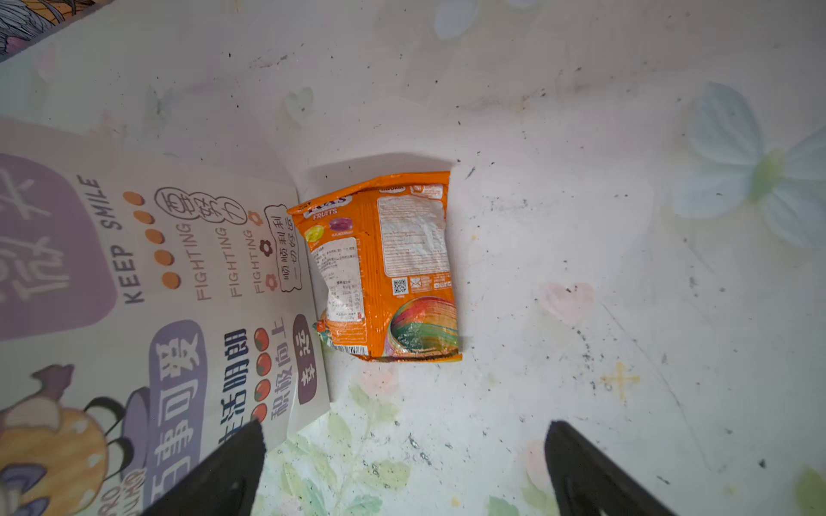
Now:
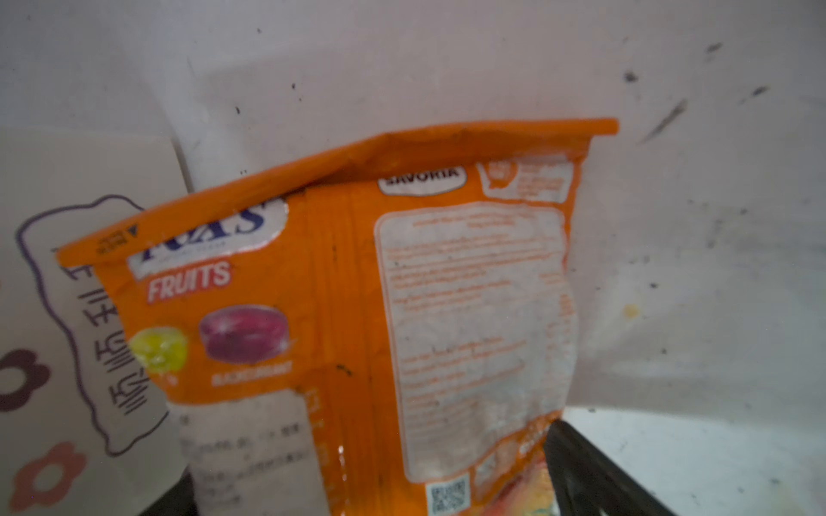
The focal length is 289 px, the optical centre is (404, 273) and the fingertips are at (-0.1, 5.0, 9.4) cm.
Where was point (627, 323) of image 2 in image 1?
[473, 242]
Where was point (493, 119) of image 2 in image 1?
[411, 172]
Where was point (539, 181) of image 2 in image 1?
[431, 191]
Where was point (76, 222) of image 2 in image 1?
[275, 210]
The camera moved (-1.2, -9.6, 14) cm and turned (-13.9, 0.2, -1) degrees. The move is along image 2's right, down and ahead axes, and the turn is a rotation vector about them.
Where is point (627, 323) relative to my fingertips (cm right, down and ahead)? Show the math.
In image 1: (473, 242)
Lens distortion: small
With the camera's turn undone = (473, 242) rotated by (13.9, -0.2, 1) degrees = (477, 169)
Disparity in y = 169 − 323 = -154 px
Pixels from centre = 169 − 273 = -104 px
Depth = (focal length × move down − pixels from centre × move ahead) ÷ disparity = (289 × (-9.6) − (-104) × 14) ÷ (-154) = (-2774.4 − (-1456)) ÷ (-154) = -1318.4 ÷ (-154) = 8.6 cm
Right of the camera = (x − centre x) × depth ÷ focal length = (627 − 404) × 8.6 ÷ 289 = 6.6 cm
Down from the camera = (y − centre y) × depth ÷ focal length = (323 − 273) × 8.6 ÷ 289 = 1.5 cm
Offset = (right, down, depth) − fingertips = (6.6, 1.5, 8.6) − (-0.1, 5.0, 9.4) = (6.7, -3.5, -0.8) cm
Between the fingers? no
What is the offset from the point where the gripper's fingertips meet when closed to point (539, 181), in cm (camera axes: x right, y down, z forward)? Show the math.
In image 1: (431, 191)
Lens distortion: small
With the camera's turn undone = (431, 191) rotated by (13.9, -0.2, 1) degrees = (435, 108)
Disparity in x = 435 − 539 = -104 px
Pixels from centre = 435 − 404 = 31 px
Depth = (focal length × move right − pixels from centre × move ahead) ÷ disparity = (289 × (-1.2) − 31 × 14) ÷ (-104) = (-346.8 − 434) ÷ (-104) = -780.8 ÷ (-104) = 7.5 cm
Right of the camera ≈ 3.5 cm
Down from the camera ≈ -2.2 cm
Offset = (right, down, depth) − fingertips = (3.5, -2.2, 7.5) − (-0.1, 5.0, 9.4) = (3.6, -7.2, -1.9) cm
Between the fingers? no
